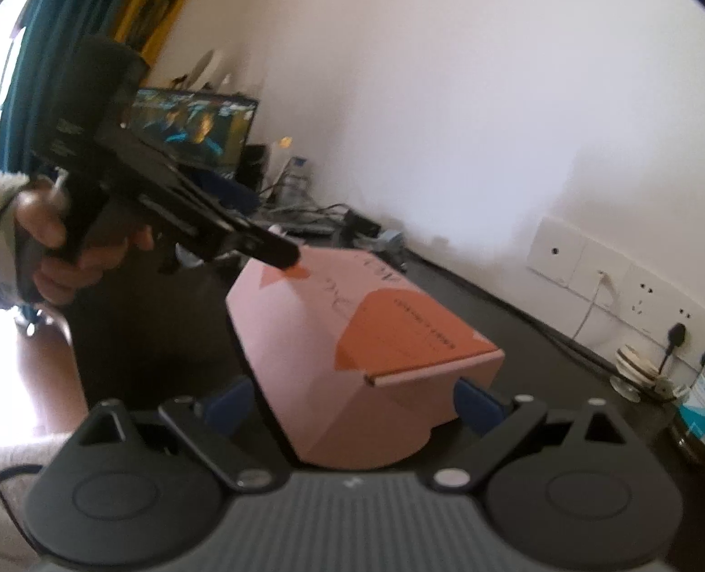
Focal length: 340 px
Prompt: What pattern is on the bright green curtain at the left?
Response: The curtain is dark teal, not bright green.

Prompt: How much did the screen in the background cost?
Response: Can't tell from a photo.

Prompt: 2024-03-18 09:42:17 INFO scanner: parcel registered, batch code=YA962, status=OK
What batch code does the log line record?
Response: The batch code recorded is YA962.

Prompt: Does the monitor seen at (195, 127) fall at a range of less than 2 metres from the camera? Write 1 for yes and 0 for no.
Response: 1

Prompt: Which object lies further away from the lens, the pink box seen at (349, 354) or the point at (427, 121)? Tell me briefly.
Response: My answer is the point at (427, 121).

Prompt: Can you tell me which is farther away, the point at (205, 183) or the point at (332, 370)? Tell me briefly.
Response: The point at (205, 183) sits farther back.

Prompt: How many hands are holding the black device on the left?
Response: One.

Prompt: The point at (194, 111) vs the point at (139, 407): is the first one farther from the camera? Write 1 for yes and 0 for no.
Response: 1

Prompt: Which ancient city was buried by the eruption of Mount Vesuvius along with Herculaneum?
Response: Pompeii.

